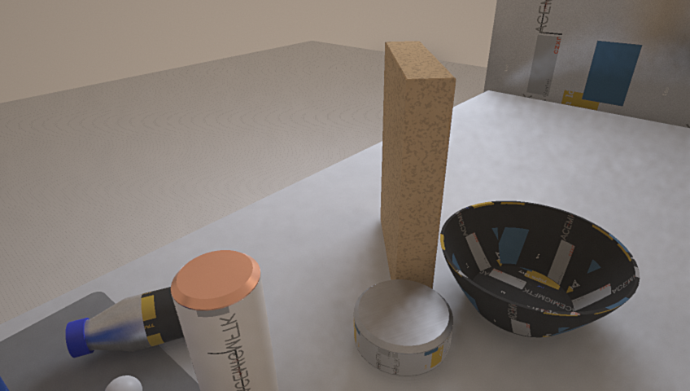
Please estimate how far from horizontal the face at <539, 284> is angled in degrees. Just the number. 0
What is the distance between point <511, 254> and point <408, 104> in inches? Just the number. 9
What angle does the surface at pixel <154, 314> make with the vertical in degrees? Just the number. 48
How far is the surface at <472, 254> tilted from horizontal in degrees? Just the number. 58
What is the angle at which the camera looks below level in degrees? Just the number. 30
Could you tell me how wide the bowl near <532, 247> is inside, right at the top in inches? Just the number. 6
